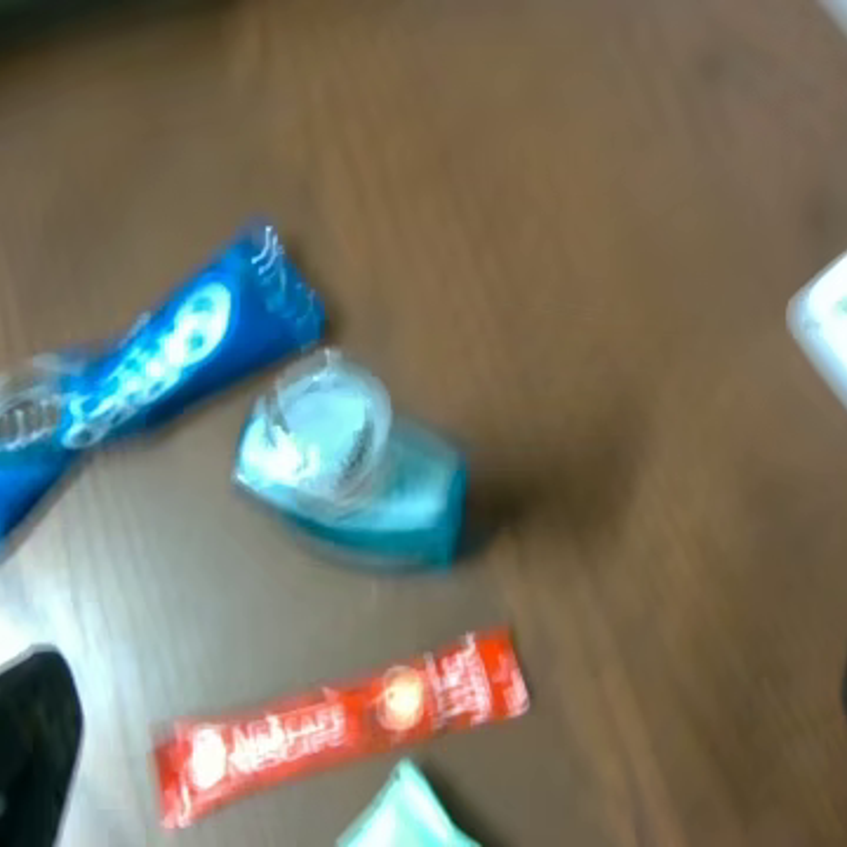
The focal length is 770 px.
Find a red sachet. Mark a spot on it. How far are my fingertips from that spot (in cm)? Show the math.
Where the fingertips would meet: at (438, 700), depth ≈ 9.5 cm
Red sachet: at (455, 690), depth ≈ 33.2 cm
Ahead = object depth - fingertip depth = 33.2 - 9.5 = 23.7 cm
Right of the fingertips ≈ 0.7 cm
Down from the fingertips ≈ 8.3 cm
Total distance = √(ahead² + right² + down²) = √(23.7² + 0.7² + 8.3²) = 25.1 cm
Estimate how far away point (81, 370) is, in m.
0.355
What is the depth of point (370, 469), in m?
0.195
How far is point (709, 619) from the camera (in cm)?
34.6
